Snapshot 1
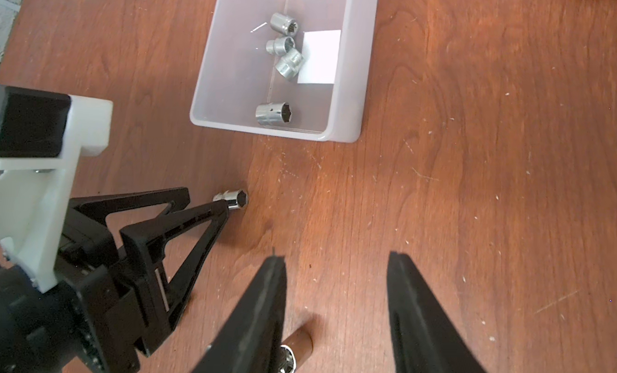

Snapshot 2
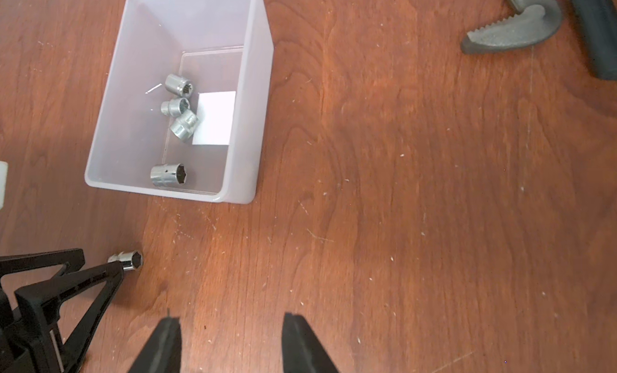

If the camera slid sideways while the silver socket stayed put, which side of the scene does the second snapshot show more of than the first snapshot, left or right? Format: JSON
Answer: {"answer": "right"}
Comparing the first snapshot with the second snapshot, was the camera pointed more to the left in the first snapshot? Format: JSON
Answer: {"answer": "yes"}
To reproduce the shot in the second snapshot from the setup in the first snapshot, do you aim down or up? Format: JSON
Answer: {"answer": "up"}
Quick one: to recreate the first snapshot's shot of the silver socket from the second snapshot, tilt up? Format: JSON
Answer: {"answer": "no"}
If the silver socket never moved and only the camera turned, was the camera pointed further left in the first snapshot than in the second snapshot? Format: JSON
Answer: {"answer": "yes"}
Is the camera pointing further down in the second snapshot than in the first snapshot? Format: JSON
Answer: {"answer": "no"}
